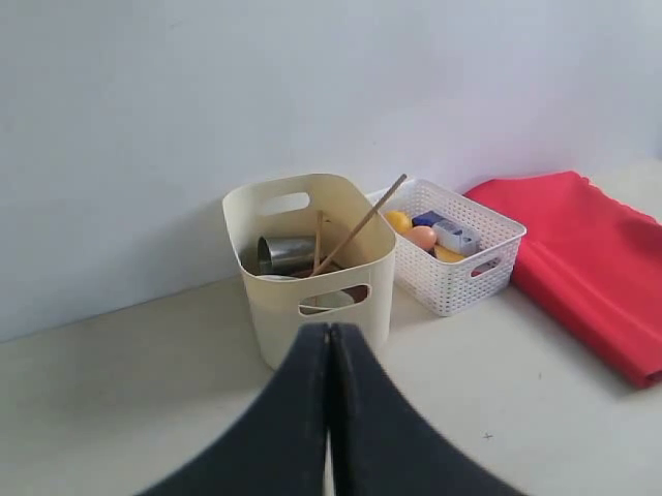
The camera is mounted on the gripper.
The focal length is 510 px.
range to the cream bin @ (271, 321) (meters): 0.538
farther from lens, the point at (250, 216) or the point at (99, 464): point at (250, 216)
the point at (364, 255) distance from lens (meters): 0.660
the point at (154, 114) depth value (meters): 0.611
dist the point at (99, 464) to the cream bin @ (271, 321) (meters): 0.211
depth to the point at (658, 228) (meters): 0.768
